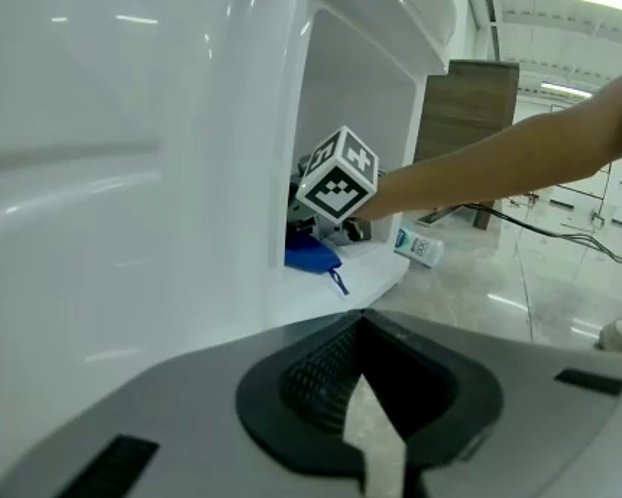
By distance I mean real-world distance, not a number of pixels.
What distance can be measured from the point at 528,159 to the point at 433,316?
27.2 cm

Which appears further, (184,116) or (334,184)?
(334,184)

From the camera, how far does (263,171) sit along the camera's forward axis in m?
0.134

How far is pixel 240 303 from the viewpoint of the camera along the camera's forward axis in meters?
0.165

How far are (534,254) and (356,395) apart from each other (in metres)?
0.829

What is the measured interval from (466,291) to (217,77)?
1.638ft

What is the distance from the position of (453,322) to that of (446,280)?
133 millimetres

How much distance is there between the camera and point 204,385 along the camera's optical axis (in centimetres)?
6.1

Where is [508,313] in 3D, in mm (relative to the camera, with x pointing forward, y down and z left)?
(313, 142, -360)

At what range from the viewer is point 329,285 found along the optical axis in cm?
30.9

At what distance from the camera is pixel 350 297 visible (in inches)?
12.04

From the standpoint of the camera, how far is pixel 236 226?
14.0 cm

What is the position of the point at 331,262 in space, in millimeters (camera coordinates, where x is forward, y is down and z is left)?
(315, 20, -29)

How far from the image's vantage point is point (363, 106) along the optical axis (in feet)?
1.080

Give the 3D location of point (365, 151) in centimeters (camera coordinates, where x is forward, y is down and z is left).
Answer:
(23.3, -11.5, -6.2)

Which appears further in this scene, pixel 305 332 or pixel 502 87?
pixel 502 87

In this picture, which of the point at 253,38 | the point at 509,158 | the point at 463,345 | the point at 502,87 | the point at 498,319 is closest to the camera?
the point at 463,345

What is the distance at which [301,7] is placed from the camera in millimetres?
96

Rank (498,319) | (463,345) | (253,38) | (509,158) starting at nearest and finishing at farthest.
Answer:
(463,345), (253,38), (509,158), (498,319)

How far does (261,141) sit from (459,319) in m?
0.385

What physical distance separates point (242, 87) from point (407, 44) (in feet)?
0.798

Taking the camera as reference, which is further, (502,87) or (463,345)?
(502,87)

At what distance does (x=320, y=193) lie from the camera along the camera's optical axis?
0.222m
